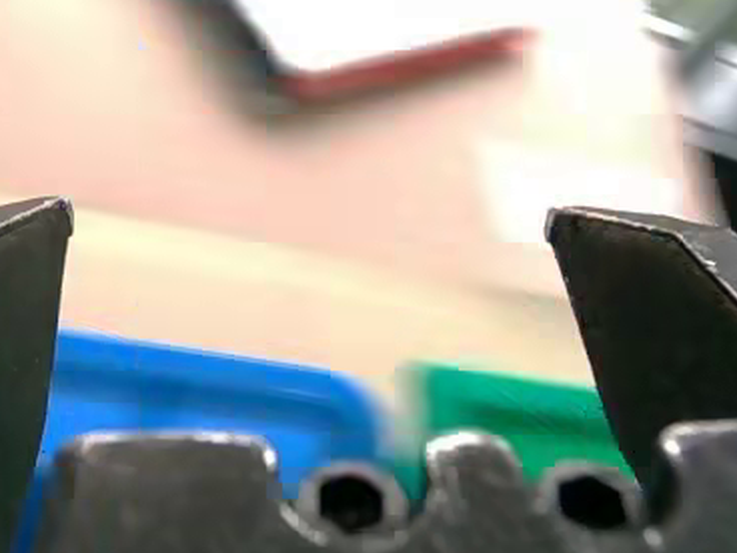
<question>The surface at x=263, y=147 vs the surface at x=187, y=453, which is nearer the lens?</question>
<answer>surface at x=187, y=453</answer>
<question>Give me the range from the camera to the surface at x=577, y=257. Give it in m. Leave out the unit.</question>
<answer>0.102</answer>
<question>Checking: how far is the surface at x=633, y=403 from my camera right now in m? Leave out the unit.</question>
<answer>0.090</answer>
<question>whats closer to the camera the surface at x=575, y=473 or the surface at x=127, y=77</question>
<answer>surface at x=575, y=473</answer>
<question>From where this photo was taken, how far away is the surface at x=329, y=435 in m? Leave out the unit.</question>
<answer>0.208</answer>
